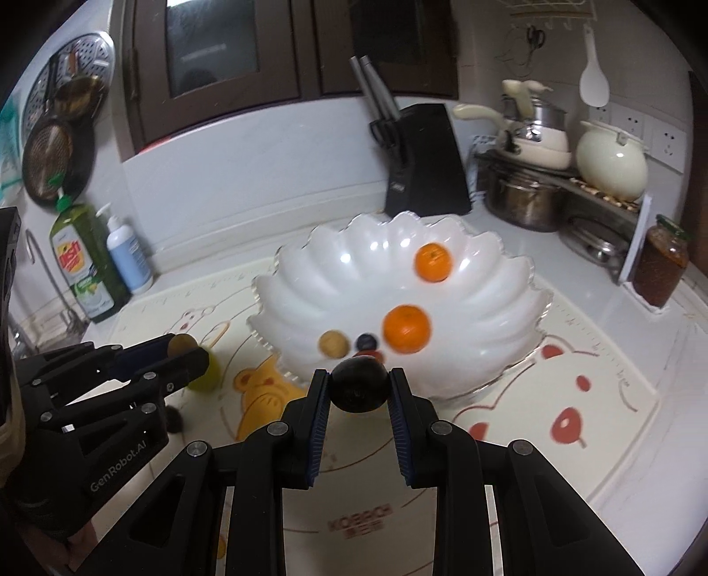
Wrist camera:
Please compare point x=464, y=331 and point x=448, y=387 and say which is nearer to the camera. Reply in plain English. Point x=448, y=387 is closer to the camera.
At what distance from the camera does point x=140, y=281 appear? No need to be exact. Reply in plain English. Point x=140, y=281 sits about 0.40 meters away.
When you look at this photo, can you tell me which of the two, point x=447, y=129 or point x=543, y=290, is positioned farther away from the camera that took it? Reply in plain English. Looks like point x=447, y=129.
